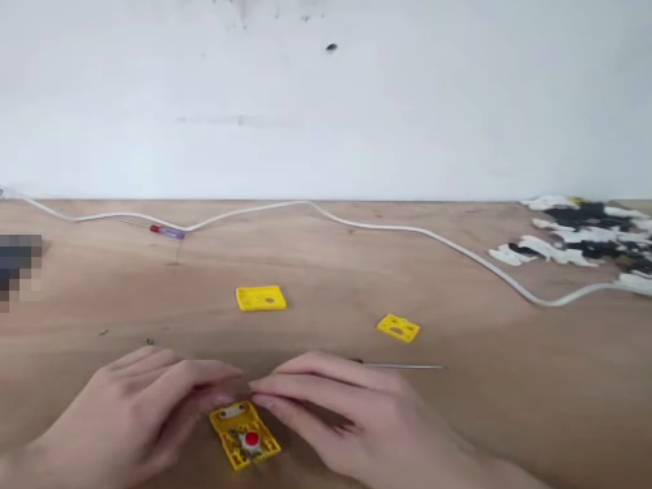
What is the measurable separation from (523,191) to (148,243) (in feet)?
2.057

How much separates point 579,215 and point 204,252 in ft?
1.917

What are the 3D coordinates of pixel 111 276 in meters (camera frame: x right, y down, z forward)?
(-0.245, 0.053, 0.444)

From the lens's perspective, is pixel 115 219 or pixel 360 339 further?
pixel 115 219

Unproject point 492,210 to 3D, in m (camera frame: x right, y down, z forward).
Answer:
(0.250, -0.077, 0.770)

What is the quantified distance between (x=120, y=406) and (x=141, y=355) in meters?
0.058

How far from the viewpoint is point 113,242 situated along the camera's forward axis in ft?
1.637

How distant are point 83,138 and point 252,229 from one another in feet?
0.992

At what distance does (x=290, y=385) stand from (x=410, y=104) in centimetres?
53.1

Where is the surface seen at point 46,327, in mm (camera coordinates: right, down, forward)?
(-277, 115, 372)

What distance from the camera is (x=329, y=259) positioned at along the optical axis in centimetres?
55.2

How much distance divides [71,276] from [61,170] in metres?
0.247

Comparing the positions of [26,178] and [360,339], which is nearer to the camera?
[360,339]

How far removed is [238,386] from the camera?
30.0 centimetres

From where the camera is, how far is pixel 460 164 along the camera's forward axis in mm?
733

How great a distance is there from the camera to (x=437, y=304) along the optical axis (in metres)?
0.512

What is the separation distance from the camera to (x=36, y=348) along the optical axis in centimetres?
35.5

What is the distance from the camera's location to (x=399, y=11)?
1.679ft

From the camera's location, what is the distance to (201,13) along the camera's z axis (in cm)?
43.8

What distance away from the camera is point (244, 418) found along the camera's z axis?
0.340 m
